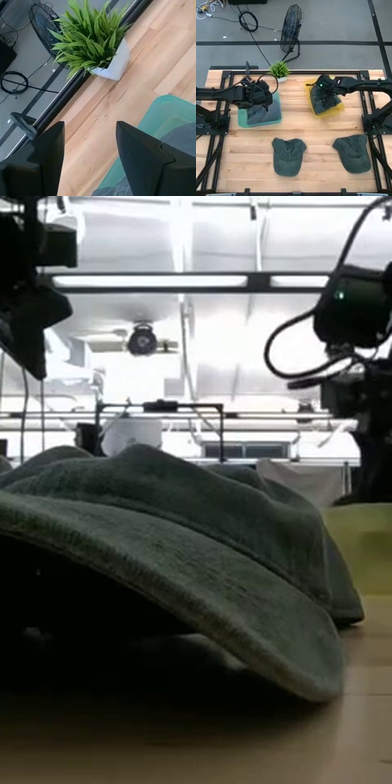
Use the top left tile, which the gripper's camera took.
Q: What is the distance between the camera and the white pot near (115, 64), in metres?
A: Relative to the camera, the white pot near (115, 64) sits at a depth of 0.316 metres.
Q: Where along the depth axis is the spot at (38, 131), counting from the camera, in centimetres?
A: In camera coordinates, the spot at (38, 131) has a depth of 39.4 centimetres.
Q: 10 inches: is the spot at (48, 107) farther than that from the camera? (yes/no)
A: Yes.
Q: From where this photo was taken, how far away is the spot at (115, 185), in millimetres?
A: The depth of the spot at (115, 185) is 231 millimetres.
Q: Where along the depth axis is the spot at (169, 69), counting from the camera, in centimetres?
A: Measured from the camera, the spot at (169, 69) is 32.9 centimetres away.
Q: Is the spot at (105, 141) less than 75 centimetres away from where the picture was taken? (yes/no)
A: Yes.
